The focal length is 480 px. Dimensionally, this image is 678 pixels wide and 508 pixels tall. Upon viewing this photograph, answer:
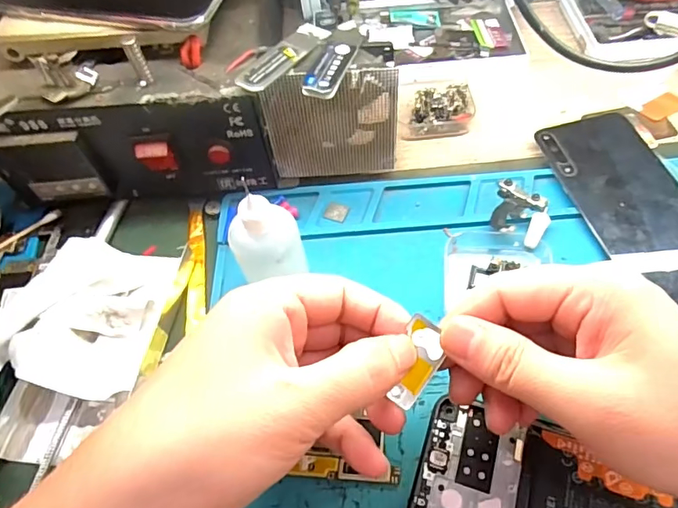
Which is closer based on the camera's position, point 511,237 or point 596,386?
point 596,386

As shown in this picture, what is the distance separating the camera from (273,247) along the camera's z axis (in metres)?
0.24

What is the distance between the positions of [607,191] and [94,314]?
0.32 m

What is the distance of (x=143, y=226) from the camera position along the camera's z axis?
1.120 ft

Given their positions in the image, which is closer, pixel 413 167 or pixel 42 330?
pixel 42 330

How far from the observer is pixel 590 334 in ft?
0.55

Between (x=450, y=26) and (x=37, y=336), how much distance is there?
387mm

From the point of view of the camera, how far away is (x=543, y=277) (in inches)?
7.09

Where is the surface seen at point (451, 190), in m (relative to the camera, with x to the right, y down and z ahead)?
(0.077, -0.043, 0.321)

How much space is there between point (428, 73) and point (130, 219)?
0.830 feet

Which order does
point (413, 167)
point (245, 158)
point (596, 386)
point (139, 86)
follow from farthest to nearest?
point (413, 167), point (245, 158), point (139, 86), point (596, 386)

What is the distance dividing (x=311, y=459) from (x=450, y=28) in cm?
36.9

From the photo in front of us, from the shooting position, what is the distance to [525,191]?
312mm

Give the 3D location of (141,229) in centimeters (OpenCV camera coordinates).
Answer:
(-13.2, -1.7, 33.8)

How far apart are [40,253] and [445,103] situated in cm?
29.3

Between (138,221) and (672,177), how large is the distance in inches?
14.27

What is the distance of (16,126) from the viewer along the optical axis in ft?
0.92

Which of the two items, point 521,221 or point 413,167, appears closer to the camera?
point 521,221

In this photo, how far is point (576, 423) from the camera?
15.2cm

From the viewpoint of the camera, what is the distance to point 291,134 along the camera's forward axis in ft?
1.00

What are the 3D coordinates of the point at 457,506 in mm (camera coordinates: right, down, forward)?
(55, 117, 219)

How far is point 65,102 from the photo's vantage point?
10.60 inches

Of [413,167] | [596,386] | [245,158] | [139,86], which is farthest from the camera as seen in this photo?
[413,167]
